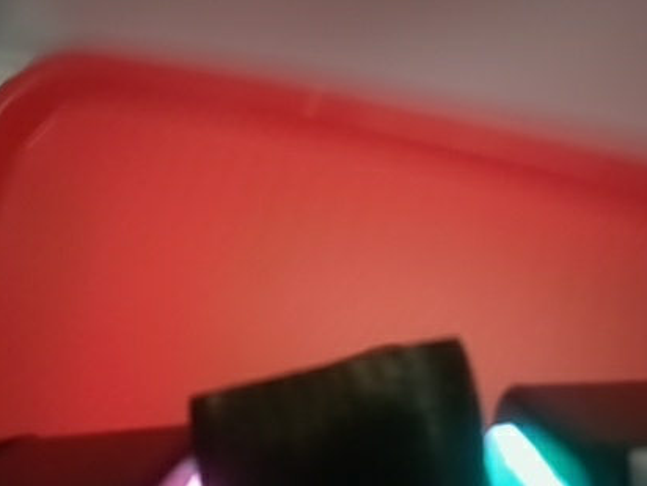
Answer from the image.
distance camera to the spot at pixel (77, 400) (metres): 0.216
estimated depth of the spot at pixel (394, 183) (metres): 0.224
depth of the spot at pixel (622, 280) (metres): 0.202
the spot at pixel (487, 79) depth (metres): 0.220
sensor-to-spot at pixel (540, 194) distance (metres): 0.216
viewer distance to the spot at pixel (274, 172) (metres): 0.232
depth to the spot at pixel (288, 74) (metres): 0.238
